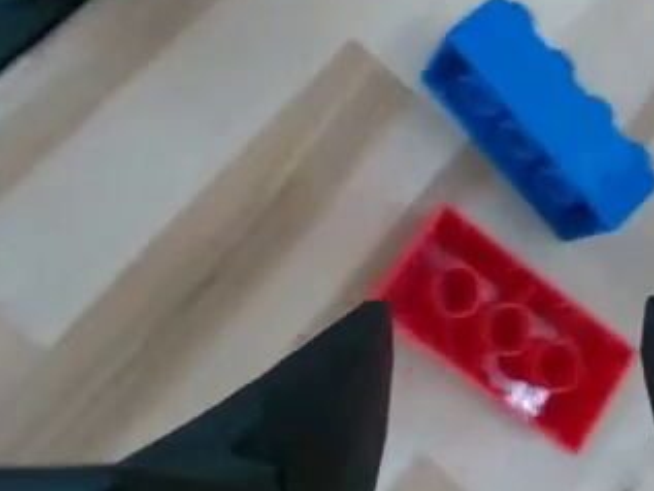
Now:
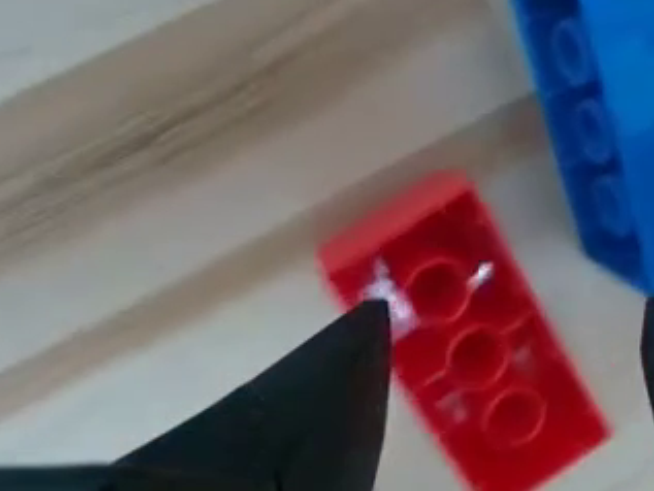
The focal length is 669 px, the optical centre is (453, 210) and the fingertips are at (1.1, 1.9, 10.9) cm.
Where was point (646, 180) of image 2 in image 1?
[572, 159]
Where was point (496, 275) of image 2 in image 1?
[497, 264]
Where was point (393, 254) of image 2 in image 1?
[414, 272]
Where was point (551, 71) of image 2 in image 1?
[470, 115]
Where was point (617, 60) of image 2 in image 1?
[505, 83]
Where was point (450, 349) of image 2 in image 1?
[486, 328]
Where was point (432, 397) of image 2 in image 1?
[484, 367]
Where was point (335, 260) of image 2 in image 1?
[378, 295]
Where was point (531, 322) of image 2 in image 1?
[539, 290]
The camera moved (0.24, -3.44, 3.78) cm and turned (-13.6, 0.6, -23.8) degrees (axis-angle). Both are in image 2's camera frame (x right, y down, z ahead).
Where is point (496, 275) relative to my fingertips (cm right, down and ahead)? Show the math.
In image 1: (497, 264)
Lens distortion: small
Corrected for the turn = (497, 264) rotated by (13.6, -0.6, 23.8) degrees = (497, 121)
Disparity in y = 121 - 275 = -154 px
Pixels from centre = 121 - 210 = -89 px
Depth = (focal length × move down - pixels from centre × move ahead) / disparity = (669 × (-3.44) - (-89) × 3.78) / (-154) = (-2301.36 - (-336.42)) / (-154) = -1964.94 / (-154) = 12.8 cm
Right of the camera = (x - centre x) × depth / focal length = (496 - 453) × 12.8 / 669 = 0.8 cm
Down from the camera = (y - centre y) × depth / focal length = (275 - 210) × 12.8 / 669 = 1.2 cm
From the fingertips = (right, down, depth) - fingertips = (0.8, 1.2, 12.8) - (1.1, 1.9, 10.9) = (-0.3, -0.7, 1.9) cm
Between the fingers? no
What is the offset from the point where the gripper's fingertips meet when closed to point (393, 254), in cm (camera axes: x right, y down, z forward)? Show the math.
In image 1: (414, 272)
Lens distortion: small
Corrected for the turn = (414, 272) rotated by (13.6, -0.6, 23.8) degrees = (418, 94)
Disparity in y = 94 - 254 = -160 px
Pixels from centre = 94 - 210 = -116 px
Depth = (focal length × move down - pixels from centre × move ahead) / disparity = (669 × (-3.44) - (-116) × 3.78) / (-160) = (-2301.36 - (-438.48)) / (-160) = -1862.88 / (-160) = 11.6 cm
Right of the camera = (x - centre x) × depth / focal length = (393 - 453) × 11.6 / 669 = -1.0 cm
Down from the camera = (y - centre y) × depth / focal length = (254 - 210) × 11.6 / 669 = 0.8 cm
From the fingertips = (right, down, depth) - fingertips = (-1.0, 0.8, 11.6) - (1.1, 1.9, 10.9) = (-2.1, -1.1, 0.7) cm
Between the fingers? maybe
